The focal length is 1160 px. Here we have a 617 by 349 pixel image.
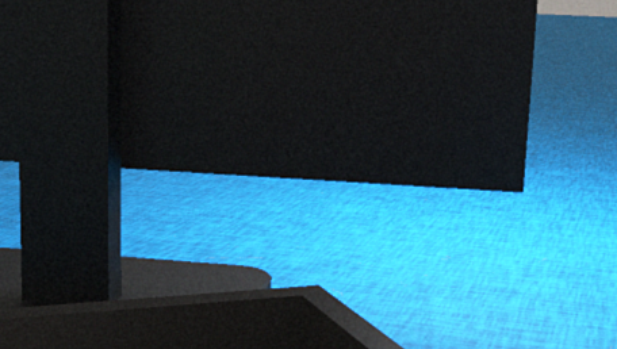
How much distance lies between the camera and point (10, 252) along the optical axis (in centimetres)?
80.0

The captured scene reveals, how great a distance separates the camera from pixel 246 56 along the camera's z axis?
67.2 cm

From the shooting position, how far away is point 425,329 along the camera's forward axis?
698 millimetres

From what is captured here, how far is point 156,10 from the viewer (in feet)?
2.214

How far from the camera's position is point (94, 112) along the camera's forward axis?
0.664 meters

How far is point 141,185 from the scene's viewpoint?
1085 millimetres

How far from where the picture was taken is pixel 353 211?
1007mm

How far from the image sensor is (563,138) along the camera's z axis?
1.449 m
